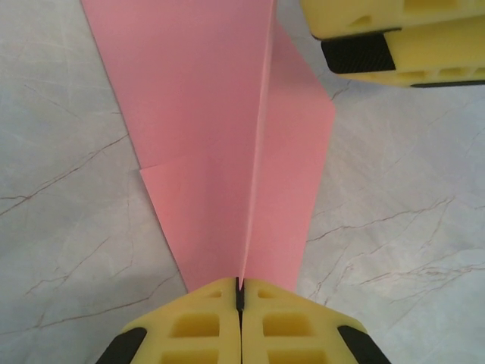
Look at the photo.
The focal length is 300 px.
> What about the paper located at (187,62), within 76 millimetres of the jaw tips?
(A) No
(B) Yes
A
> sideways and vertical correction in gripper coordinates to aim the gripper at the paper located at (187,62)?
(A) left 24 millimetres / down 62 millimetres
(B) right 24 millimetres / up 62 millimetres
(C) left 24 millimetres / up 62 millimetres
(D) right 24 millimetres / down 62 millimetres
C
